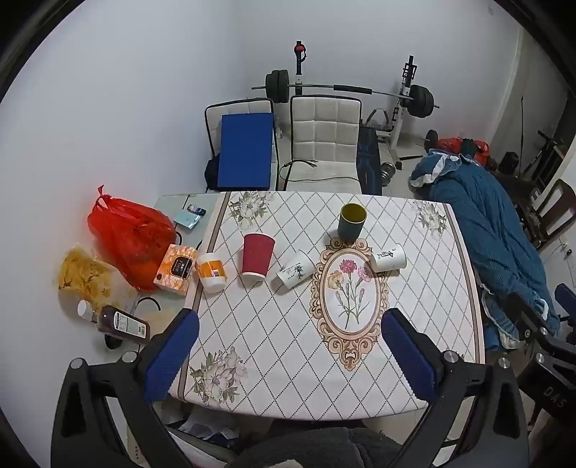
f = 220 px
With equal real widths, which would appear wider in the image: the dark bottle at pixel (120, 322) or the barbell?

the dark bottle

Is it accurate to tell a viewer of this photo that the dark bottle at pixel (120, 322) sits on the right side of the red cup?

no

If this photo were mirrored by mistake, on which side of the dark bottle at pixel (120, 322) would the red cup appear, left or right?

left

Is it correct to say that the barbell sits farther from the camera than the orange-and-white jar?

yes

